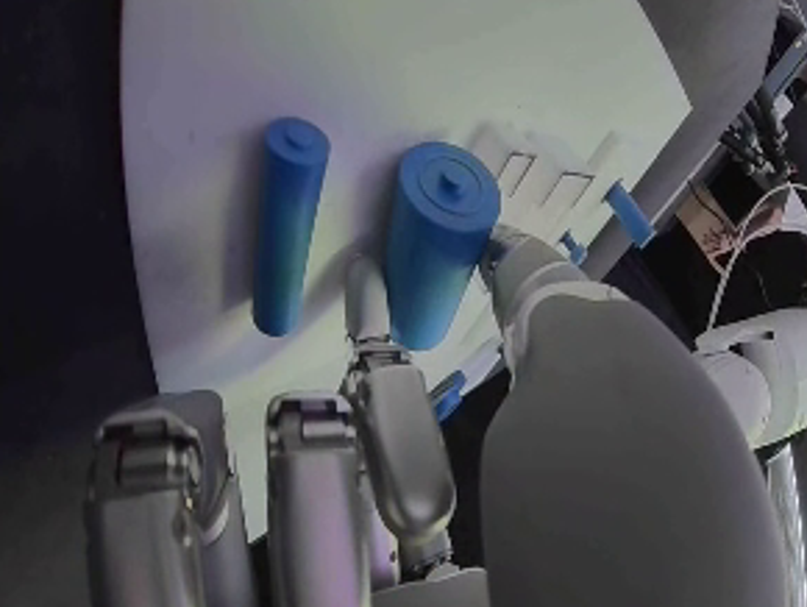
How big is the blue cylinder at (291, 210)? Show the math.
Physical size ≈ 4.9 cm
Edges: (280, 336), (299, 120)
Size in the image = √((299 − 280)² + (336 − 120)²) = 217 px
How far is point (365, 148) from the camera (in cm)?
9.7
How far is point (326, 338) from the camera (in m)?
0.15
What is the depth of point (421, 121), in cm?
10.3
